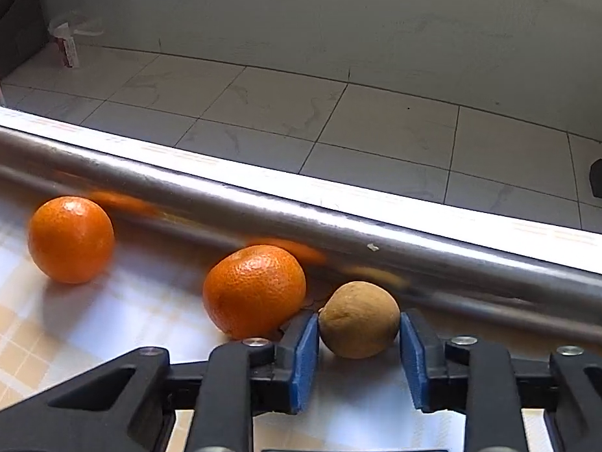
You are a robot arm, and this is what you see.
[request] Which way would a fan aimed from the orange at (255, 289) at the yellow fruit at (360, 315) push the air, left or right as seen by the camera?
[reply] Right.
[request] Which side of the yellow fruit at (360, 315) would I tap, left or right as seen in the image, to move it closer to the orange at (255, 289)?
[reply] Right.
